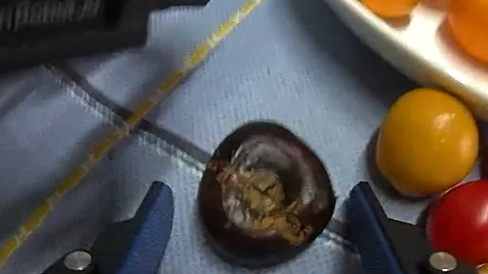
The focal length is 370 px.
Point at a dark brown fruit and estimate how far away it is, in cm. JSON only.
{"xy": [266, 200], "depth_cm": 10.6}
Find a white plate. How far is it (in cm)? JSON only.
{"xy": [406, 47], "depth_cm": 11.9}
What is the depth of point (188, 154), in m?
0.136
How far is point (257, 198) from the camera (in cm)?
10.6
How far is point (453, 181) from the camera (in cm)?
10.6
